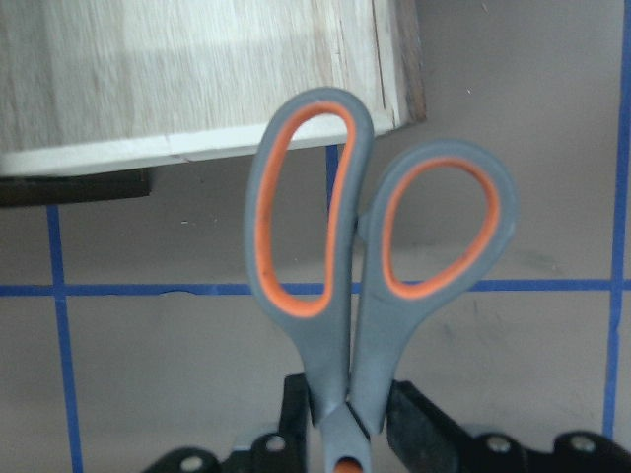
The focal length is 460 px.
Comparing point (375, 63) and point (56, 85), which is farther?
point (56, 85)

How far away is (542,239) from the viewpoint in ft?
1.263

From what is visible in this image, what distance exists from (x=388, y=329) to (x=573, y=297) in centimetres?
31.7

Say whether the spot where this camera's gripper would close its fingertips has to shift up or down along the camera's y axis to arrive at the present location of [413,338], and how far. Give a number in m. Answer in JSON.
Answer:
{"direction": "down", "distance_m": 0.029}

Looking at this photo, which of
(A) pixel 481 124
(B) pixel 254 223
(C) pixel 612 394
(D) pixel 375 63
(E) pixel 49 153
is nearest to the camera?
(B) pixel 254 223

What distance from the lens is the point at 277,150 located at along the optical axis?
0.479 feet

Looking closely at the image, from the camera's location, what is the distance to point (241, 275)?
1.287ft

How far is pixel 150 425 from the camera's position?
1.348ft

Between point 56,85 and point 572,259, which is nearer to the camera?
point 56,85

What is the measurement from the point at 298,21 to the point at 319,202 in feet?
0.513

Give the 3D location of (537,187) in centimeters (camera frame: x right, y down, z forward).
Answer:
(18.4, -4.2, 38.0)

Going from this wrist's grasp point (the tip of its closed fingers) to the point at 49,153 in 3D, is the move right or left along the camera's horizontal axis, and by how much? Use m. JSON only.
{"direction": "left", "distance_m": 0.135}

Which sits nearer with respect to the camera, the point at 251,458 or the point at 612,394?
the point at 251,458

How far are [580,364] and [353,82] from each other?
322 mm

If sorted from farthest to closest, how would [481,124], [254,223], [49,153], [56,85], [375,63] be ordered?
[481,124]
[56,85]
[375,63]
[49,153]
[254,223]

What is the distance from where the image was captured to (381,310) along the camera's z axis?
0.468 feet

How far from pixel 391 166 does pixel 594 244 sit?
12.77 inches

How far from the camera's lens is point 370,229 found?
0.140 m

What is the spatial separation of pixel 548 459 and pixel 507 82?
0.336 metres

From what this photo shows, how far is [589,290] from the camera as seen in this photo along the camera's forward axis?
1.278ft

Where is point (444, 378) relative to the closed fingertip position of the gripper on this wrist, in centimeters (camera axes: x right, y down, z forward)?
(10.0, 6.6, 24.1)

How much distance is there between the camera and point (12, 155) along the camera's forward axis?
0.683 feet

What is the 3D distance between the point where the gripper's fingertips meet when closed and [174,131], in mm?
180

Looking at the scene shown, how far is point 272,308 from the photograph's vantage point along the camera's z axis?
0.148m

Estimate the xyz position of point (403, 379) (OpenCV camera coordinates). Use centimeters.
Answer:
(7.6, 12.5, 40.2)

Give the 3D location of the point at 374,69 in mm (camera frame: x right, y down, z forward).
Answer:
(29, -85, 230)

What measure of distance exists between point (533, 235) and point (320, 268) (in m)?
0.181
